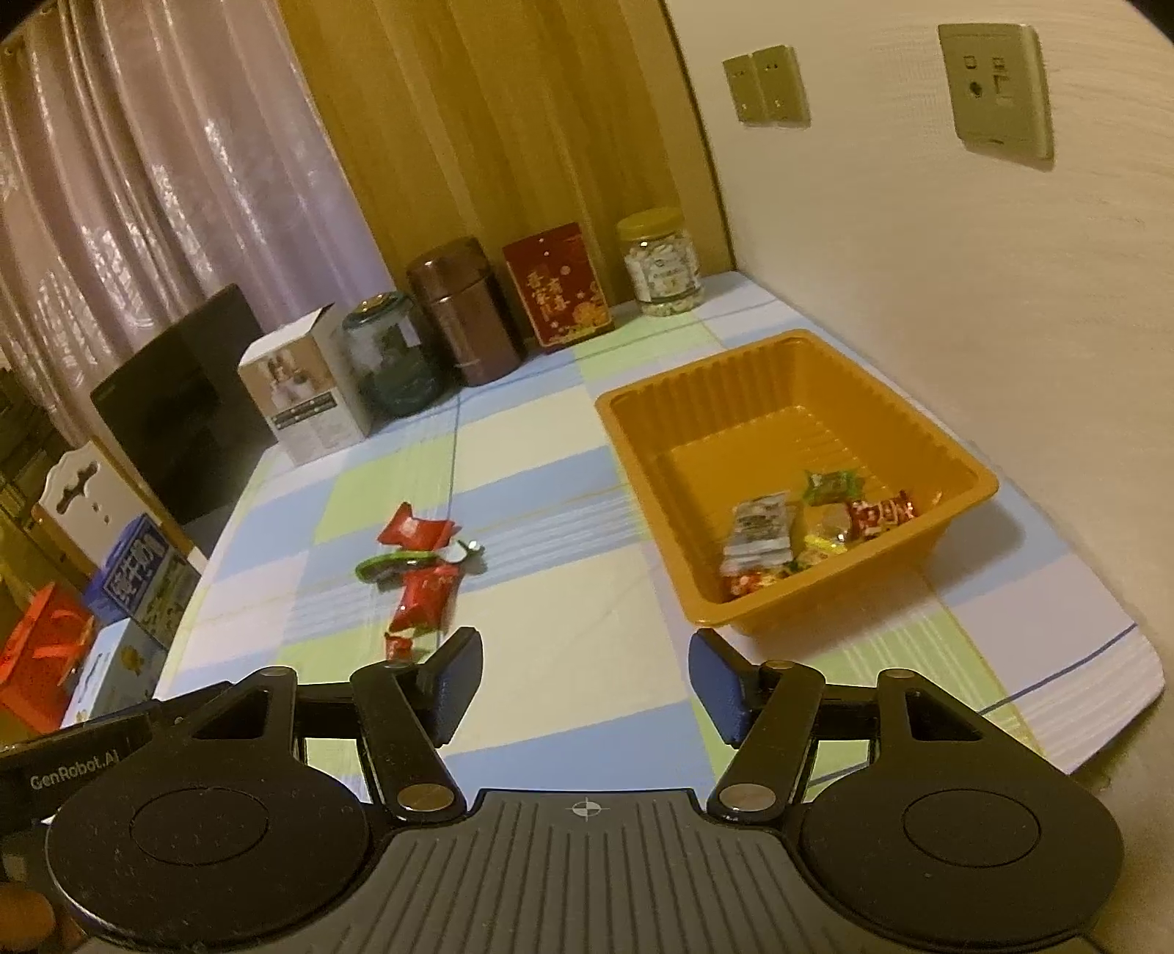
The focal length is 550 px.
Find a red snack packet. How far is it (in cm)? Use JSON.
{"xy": [430, 588], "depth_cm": 42.7}
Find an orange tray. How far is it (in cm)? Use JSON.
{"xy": [727, 428], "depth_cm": 49.3}
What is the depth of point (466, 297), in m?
0.677
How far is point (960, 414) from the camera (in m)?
0.382
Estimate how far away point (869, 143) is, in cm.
34.0
